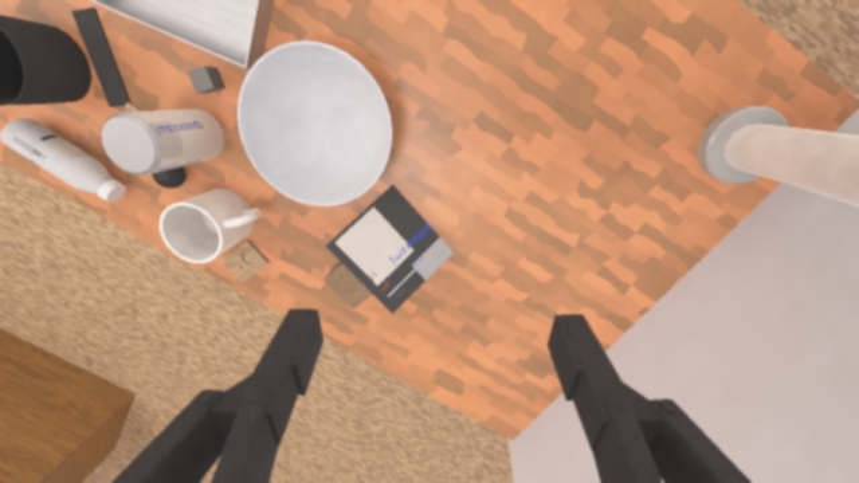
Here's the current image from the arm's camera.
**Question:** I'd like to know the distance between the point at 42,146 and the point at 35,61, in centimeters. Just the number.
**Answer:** 12.2

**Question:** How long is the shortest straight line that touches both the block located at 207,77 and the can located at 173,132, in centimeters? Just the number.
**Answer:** 2.4

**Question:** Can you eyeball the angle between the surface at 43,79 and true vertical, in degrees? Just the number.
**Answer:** 1

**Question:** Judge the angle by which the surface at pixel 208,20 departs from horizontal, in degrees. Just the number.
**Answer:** 0

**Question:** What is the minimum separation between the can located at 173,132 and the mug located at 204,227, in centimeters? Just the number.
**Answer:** 4.3

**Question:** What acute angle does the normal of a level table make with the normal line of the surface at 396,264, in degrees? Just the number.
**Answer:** 29

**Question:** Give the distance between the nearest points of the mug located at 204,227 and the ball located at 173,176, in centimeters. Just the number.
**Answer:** 2.6

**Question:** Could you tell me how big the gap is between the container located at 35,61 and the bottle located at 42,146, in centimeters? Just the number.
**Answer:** 3.4

